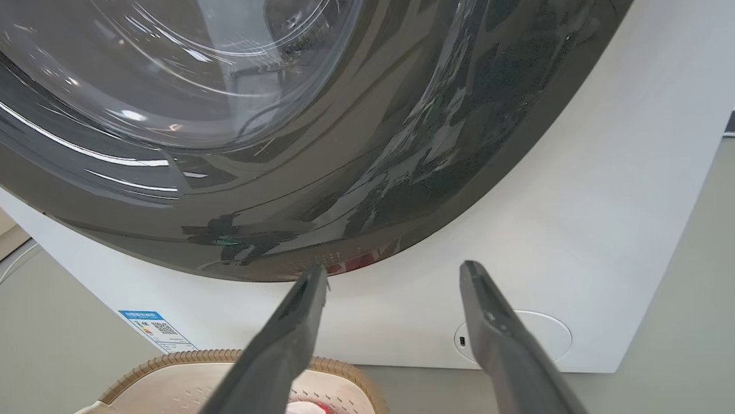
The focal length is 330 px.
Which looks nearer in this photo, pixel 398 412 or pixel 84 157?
pixel 84 157

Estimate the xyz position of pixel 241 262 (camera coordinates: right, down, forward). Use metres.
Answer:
(-0.092, 0.040, 0.246)

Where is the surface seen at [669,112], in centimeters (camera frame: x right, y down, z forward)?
(16.7, -5.3, 17.7)

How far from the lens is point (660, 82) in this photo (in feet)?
0.56

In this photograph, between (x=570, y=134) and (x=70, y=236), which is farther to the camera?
(x=70, y=236)

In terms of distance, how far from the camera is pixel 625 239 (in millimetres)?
228

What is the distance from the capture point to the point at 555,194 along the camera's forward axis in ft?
0.72

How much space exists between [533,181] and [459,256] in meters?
0.08

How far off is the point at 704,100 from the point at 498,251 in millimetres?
149

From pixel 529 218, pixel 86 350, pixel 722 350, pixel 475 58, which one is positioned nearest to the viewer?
pixel 475 58

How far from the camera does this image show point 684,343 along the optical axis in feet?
1.17

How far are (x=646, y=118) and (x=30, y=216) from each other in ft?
1.55

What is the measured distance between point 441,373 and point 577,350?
158 millimetres

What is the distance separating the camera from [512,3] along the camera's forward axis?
0.15 m

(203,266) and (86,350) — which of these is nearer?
(203,266)

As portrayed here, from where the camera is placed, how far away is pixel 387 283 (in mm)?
294

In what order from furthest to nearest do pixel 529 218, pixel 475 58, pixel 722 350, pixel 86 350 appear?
pixel 86 350 → pixel 722 350 → pixel 529 218 → pixel 475 58

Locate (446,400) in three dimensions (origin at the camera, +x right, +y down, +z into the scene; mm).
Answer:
(92, 226, 364)

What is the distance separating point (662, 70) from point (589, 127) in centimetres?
4.2

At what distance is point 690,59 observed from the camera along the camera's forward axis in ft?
0.53

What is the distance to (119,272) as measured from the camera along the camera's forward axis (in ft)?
1.08

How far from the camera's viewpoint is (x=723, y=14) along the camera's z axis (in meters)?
0.15

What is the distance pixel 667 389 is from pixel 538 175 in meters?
0.33
